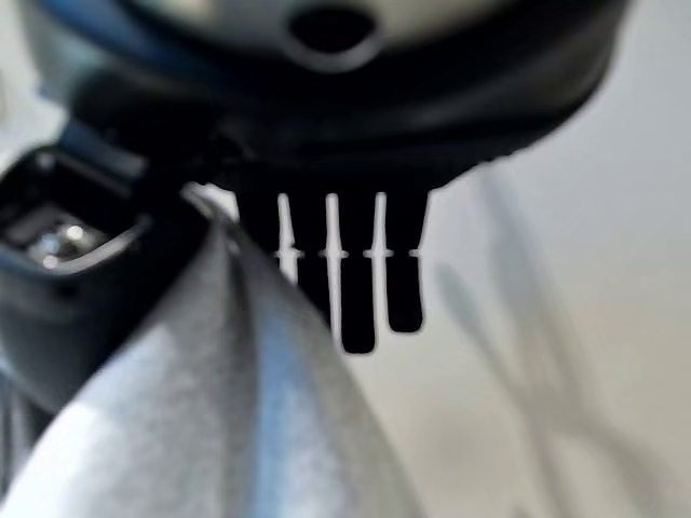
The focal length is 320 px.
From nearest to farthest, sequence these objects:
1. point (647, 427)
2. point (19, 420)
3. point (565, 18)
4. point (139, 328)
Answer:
1. point (565, 18)
2. point (139, 328)
3. point (19, 420)
4. point (647, 427)

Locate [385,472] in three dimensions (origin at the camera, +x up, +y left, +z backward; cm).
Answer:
(-4.2, -0.9, -6.7)

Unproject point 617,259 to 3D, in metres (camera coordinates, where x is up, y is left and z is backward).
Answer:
(0.009, -0.229, -0.273)

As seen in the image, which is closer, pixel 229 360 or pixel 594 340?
pixel 229 360

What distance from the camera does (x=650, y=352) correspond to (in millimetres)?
263

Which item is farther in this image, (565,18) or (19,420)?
(19,420)

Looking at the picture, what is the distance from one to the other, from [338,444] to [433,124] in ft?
0.20

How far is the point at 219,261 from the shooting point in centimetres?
6.9

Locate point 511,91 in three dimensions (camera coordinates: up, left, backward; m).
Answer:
(0.028, -0.026, -0.050)

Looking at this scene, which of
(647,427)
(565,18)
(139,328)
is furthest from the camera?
(647,427)

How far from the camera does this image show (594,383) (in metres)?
0.29

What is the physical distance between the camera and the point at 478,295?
342 millimetres

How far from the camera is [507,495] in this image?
1.095 ft

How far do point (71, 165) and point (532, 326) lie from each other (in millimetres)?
355

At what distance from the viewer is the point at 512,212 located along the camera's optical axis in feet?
1.05

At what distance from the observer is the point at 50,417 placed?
0.13 metres

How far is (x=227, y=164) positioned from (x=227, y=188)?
1.7 cm

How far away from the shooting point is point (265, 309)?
0.229 ft

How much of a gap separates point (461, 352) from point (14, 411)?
0.35m

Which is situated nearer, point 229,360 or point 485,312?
point 229,360

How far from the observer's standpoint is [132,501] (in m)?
0.05

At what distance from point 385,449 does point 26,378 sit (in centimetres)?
7.3

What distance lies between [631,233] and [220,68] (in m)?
0.34
